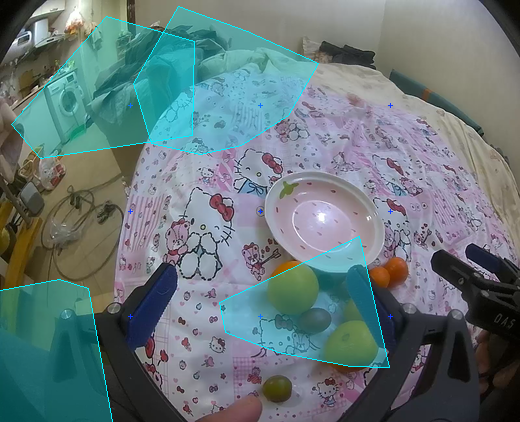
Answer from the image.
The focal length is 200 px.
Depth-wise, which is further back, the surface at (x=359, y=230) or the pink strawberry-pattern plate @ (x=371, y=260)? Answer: The surface at (x=359, y=230).
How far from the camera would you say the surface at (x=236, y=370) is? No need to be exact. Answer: 16 cm.
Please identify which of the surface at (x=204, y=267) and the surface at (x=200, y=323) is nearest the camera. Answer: The surface at (x=200, y=323).
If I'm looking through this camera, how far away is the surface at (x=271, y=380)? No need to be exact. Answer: 15 cm.
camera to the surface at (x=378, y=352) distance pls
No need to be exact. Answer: 17 cm.
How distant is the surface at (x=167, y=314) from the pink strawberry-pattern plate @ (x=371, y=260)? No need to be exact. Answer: 27 cm.
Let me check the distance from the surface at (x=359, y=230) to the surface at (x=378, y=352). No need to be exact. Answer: 20 cm.
